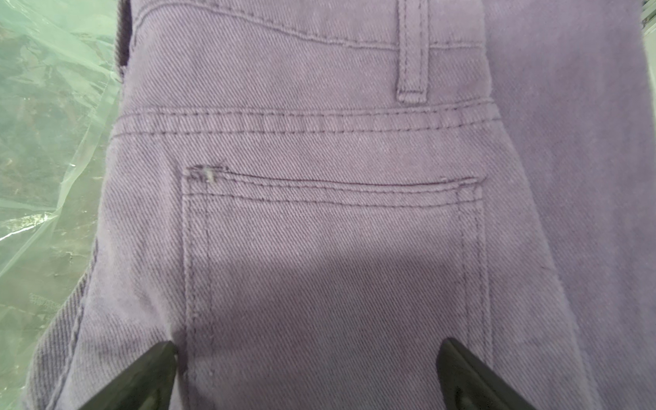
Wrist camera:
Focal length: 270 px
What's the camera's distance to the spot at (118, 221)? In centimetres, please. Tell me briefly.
9.8 cm from the camera.
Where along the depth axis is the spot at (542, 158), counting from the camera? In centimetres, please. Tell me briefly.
Roughly 13.1 cm.
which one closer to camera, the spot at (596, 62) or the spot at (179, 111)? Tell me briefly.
The spot at (179, 111), by the look of it.
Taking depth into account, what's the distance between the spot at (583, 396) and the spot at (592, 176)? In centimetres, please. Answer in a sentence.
I get 8.4 cm.
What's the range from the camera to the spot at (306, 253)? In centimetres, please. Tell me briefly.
Somewhere near 11.1 cm.
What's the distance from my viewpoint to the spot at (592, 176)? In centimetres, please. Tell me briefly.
Approximately 12.9 cm.
